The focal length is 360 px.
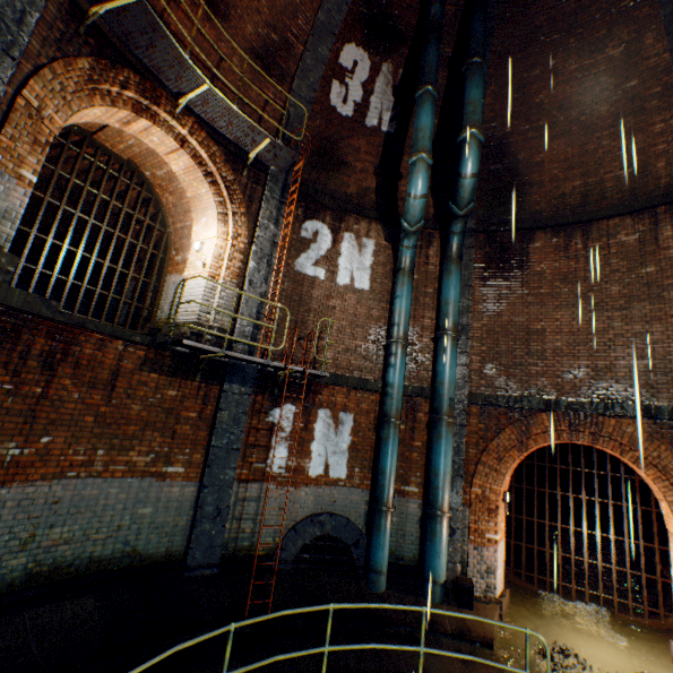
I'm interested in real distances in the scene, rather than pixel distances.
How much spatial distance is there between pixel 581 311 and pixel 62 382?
36.3ft

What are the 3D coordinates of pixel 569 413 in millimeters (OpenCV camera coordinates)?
(5449, 1793, 8343)

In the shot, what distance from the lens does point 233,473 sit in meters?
7.88

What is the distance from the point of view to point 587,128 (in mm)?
9646

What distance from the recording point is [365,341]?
32.2ft

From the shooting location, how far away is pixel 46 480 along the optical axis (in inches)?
229

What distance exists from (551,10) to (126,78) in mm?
10794

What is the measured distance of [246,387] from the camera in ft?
27.1

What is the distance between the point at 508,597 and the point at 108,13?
47.6 ft

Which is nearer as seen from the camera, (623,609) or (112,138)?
(112,138)

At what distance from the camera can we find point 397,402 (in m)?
8.97

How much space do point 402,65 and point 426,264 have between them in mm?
5937

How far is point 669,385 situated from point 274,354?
8699mm

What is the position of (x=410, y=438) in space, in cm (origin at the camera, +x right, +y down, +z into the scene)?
(190, 262, 931)

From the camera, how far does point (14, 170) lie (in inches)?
205

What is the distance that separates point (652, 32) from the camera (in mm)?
8513

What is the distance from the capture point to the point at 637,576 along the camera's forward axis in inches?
479

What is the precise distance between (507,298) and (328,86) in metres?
7.80

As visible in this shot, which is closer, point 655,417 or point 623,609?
point 655,417

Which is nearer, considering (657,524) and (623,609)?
(623,609)

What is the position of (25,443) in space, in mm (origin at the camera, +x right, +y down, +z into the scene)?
(-4672, 1613, 5580)

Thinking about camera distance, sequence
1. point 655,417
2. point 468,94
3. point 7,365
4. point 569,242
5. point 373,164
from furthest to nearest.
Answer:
point 373,164 → point 569,242 → point 468,94 → point 655,417 → point 7,365

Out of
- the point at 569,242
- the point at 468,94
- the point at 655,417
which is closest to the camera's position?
the point at 655,417
